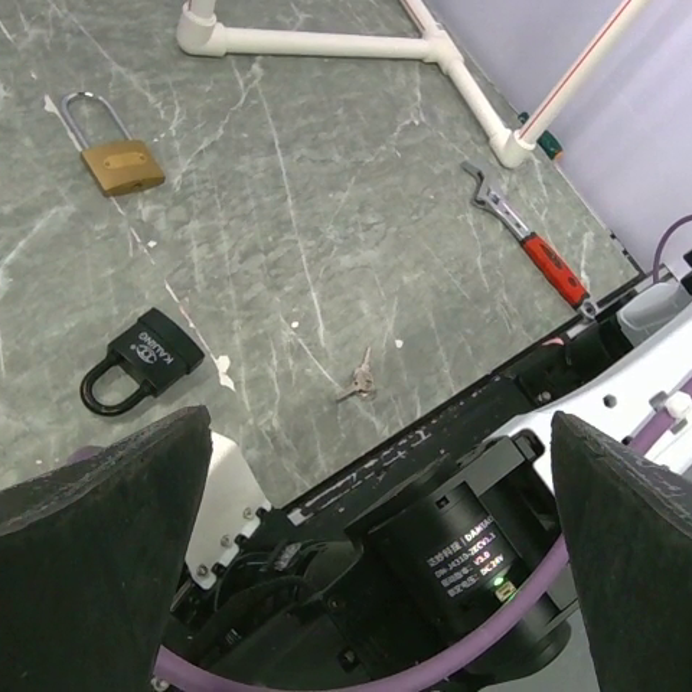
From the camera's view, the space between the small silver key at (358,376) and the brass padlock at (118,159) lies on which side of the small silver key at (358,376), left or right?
left
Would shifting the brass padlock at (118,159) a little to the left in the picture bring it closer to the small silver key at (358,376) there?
no
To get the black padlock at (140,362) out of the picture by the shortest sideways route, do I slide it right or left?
left
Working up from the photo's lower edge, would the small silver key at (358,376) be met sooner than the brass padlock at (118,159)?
yes
